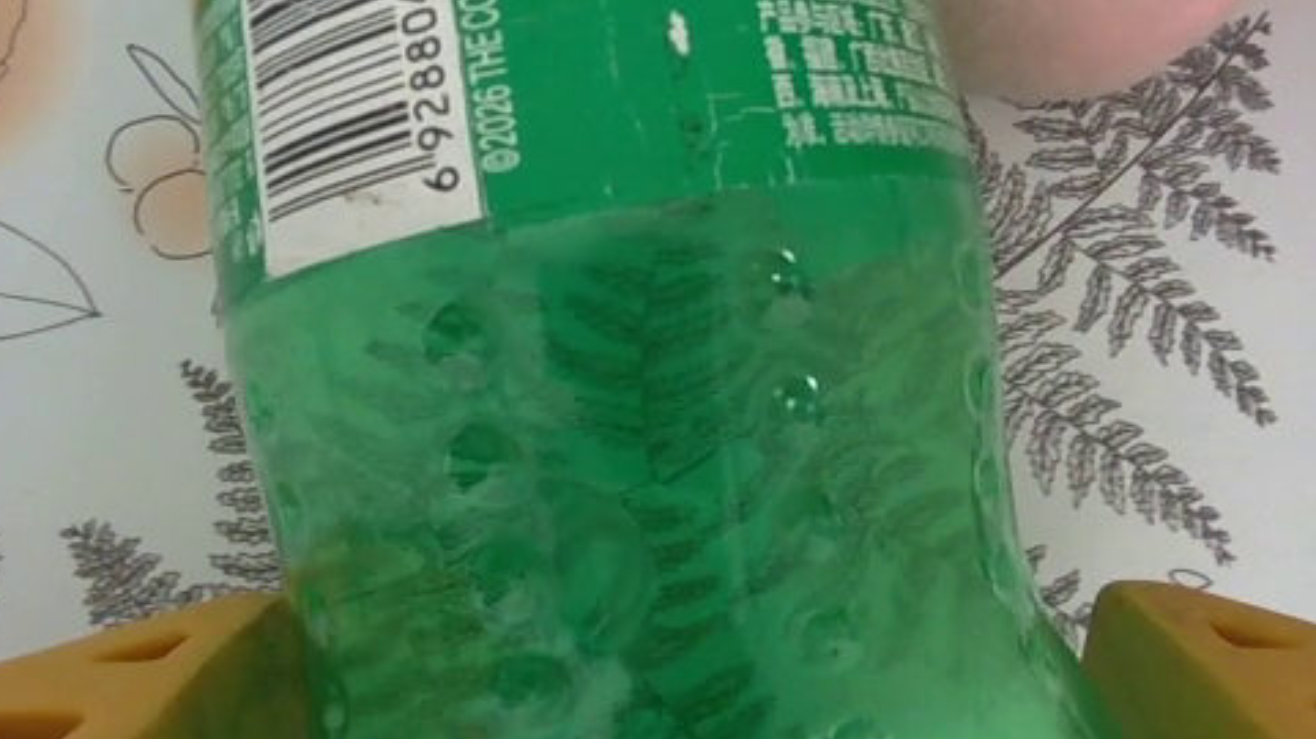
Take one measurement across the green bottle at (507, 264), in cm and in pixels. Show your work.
Real span ~ 5.3 cm
Opposite edges: (223, 294), (977, 216)
Apparent span = sqrt((977 - 223)**2 + (294 - 216)**2) = 758 px
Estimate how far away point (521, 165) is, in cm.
6.4
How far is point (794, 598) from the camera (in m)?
0.064
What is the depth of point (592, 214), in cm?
6.4
